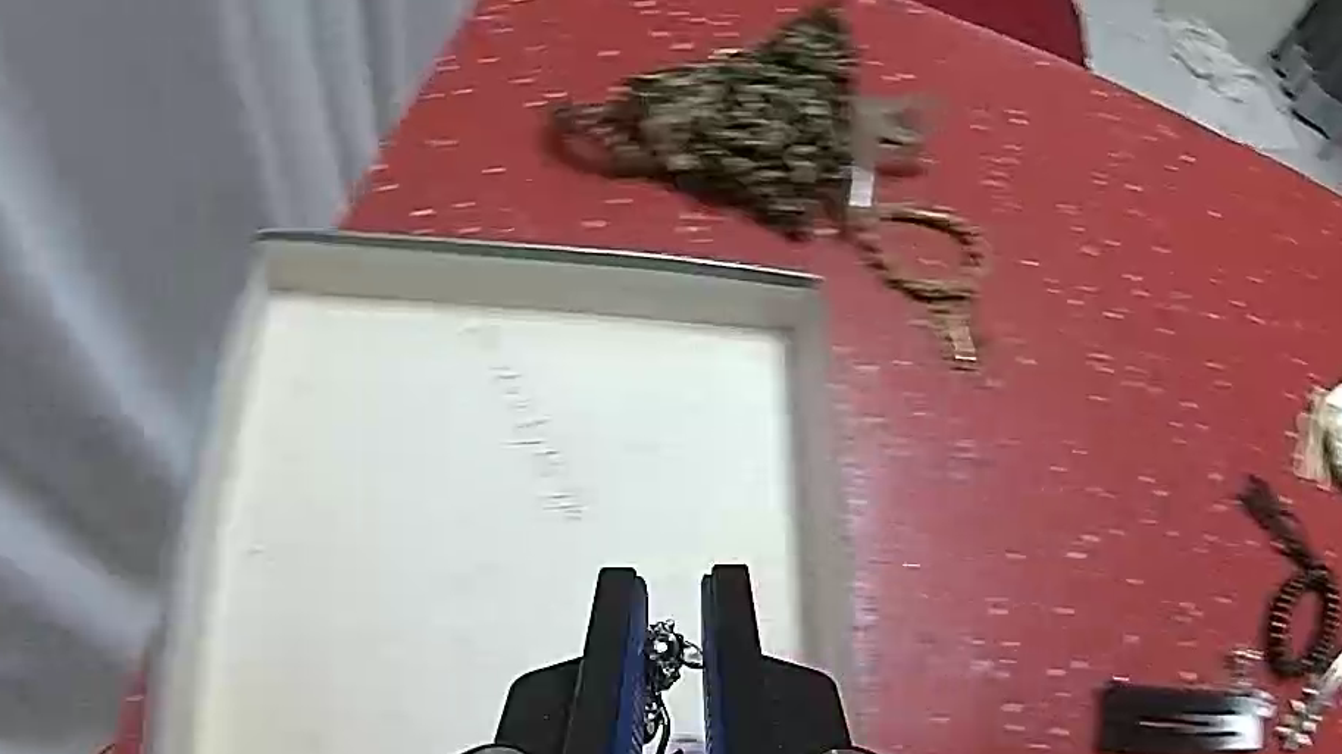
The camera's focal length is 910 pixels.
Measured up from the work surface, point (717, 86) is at 3.1 centimetres.
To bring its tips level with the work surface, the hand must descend 16.9 centimetres.
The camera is 29.8 centimetres above the work surface.
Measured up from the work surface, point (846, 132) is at 3.0 centimetres.
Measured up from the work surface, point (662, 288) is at 2.2 centimetres.
